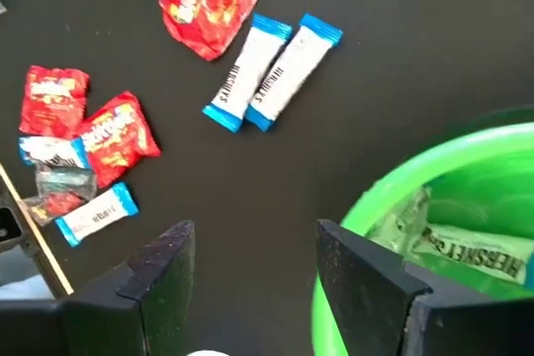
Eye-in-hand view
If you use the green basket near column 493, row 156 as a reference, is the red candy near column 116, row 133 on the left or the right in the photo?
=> left
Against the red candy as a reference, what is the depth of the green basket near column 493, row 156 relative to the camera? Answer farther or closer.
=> closer
